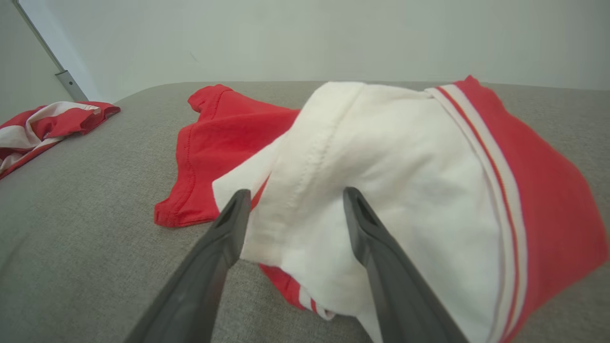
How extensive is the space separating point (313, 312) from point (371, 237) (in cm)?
7.4

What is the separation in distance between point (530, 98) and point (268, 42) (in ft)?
1.62

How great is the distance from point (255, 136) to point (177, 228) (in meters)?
0.10

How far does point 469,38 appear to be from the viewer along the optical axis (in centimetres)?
39.8

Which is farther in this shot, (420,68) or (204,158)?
(420,68)

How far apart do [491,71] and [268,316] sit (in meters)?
0.53

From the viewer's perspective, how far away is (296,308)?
0.13m

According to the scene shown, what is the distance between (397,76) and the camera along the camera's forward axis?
18.97 inches

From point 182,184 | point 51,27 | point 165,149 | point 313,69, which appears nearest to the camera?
point 182,184

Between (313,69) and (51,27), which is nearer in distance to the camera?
(313,69)

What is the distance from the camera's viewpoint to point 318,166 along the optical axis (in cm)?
10.2

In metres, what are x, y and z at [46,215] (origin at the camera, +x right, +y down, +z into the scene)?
(-0.262, 0.046, 0.227)

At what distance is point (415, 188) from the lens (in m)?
0.10

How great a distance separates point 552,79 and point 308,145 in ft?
1.74

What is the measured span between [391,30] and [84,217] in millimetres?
532

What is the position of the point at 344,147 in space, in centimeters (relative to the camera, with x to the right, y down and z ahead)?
(1.7, -1.0, 10.0)

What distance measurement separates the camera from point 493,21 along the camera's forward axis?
14.56 inches

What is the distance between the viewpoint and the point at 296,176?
4.10 inches

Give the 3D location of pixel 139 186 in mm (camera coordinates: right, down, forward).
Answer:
(-160, 15, 227)

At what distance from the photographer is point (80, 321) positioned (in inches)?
5.93

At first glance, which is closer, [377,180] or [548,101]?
[377,180]

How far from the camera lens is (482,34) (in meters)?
0.39

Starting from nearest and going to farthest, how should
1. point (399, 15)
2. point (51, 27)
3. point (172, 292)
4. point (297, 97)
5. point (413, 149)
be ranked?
point (172, 292), point (413, 149), point (297, 97), point (399, 15), point (51, 27)
